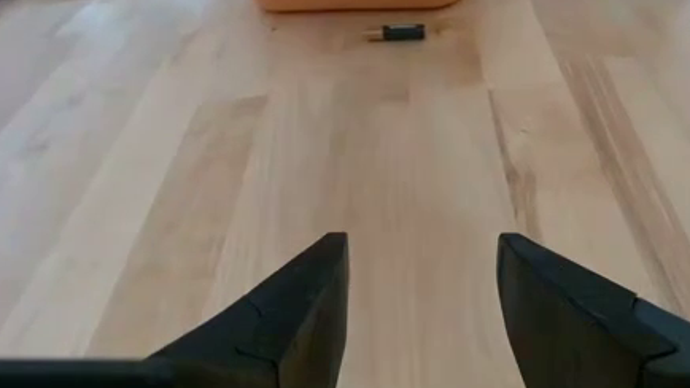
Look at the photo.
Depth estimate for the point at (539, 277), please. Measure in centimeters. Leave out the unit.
8.2

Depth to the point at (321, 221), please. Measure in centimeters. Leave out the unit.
26.4

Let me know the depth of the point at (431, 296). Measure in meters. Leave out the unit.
0.223

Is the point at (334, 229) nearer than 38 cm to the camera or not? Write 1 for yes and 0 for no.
1

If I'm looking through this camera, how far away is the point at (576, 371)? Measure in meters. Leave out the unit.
0.072

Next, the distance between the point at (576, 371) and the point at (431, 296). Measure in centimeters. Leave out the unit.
15.2

